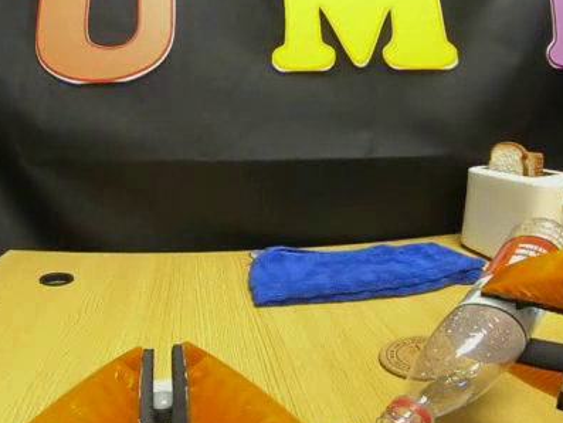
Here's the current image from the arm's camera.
Along the viewing direction, how far away is the spot at pixel (394, 392) in centimeters? Return JSON.

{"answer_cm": 38.0}

depth of the spot at pixel (166, 198)
Measure in centimeters. Return JSON.

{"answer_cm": 75.6}

Estimate how far the spot at pixel (394, 392) lies from the spot at pixel (166, 198) in the physical scene. Measure in centimeters. Return JSON.

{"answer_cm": 53.0}

